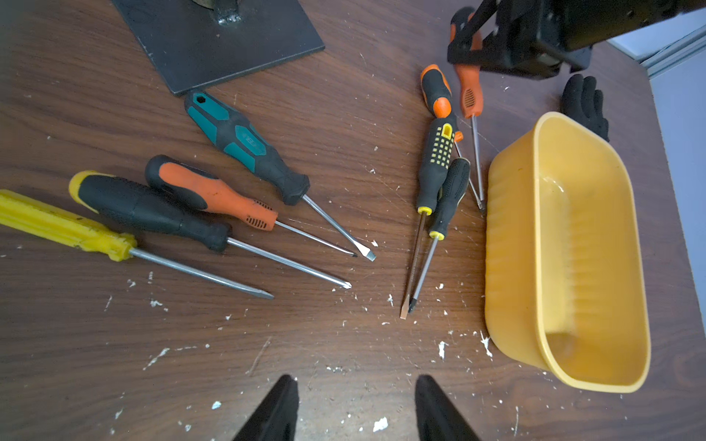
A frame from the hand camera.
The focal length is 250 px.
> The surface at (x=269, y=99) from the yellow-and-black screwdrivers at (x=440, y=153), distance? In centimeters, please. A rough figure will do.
about 17 cm
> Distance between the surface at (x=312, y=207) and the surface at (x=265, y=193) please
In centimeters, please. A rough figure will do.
about 4 cm
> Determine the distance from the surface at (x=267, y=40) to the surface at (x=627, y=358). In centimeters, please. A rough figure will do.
about 45 cm
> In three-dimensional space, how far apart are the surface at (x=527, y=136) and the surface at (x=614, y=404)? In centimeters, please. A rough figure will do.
about 34 cm
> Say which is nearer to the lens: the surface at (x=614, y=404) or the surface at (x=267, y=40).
the surface at (x=267, y=40)
